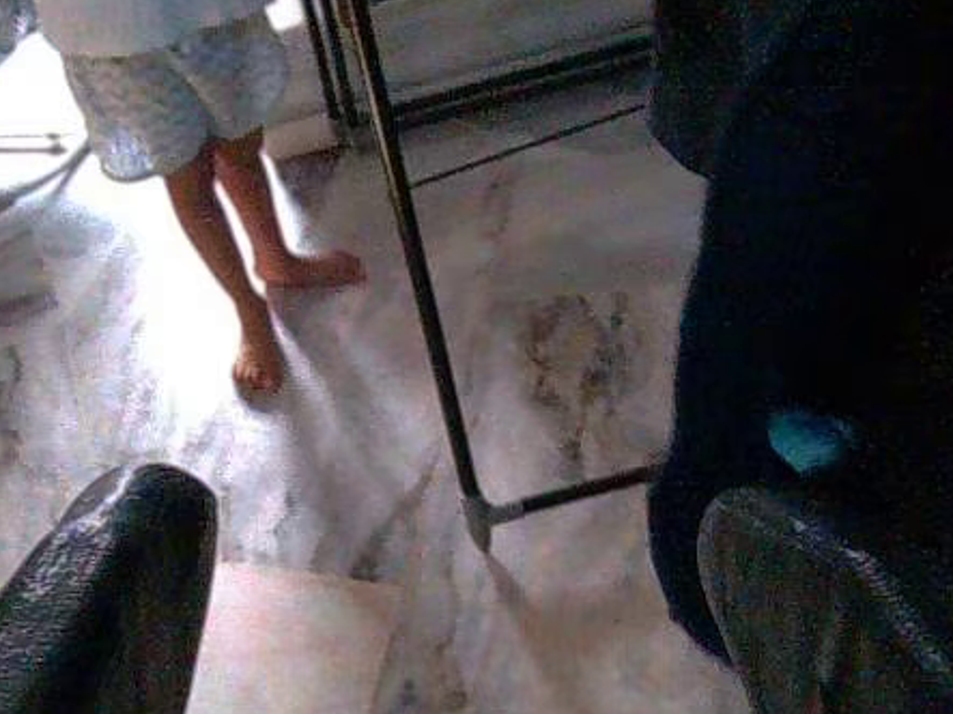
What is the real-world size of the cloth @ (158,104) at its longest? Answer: 8.8 in
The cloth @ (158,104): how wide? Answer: 4.5 in
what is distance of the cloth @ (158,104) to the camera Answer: 35.6 in
